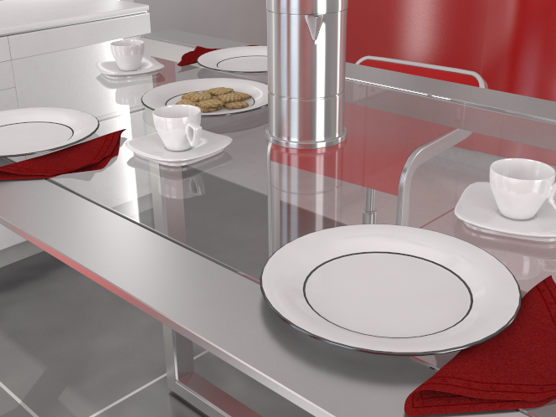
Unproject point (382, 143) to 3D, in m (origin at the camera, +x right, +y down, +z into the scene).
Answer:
(0.14, -0.09, 0.99)

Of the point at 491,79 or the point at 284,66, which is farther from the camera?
the point at 491,79

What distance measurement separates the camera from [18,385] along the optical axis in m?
2.12

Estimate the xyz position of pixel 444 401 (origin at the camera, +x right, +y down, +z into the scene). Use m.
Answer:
(0.11, 0.13, 0.51)

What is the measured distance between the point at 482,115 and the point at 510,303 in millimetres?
553

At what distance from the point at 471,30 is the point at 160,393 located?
2216 millimetres

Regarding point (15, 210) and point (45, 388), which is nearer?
point (15, 210)

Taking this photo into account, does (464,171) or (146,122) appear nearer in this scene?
(464,171)

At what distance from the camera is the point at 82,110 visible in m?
1.15

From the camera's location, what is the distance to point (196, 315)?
61cm

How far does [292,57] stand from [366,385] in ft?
1.69

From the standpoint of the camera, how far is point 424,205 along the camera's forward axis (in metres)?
0.81

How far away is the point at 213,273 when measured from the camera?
68cm

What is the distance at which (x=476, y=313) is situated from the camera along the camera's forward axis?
0.60 metres

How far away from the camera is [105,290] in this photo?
2.60 meters

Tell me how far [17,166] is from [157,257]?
1.02 ft

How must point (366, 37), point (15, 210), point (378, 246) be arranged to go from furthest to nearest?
point (366, 37)
point (15, 210)
point (378, 246)

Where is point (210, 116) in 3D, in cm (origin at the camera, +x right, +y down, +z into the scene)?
(-10, -14, 111)

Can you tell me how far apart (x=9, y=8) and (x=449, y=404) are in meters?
2.75

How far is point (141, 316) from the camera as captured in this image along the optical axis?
245 cm

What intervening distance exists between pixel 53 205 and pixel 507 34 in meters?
2.87

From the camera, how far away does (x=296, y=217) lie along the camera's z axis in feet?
2.58

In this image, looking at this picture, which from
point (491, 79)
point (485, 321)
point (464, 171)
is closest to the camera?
point (485, 321)
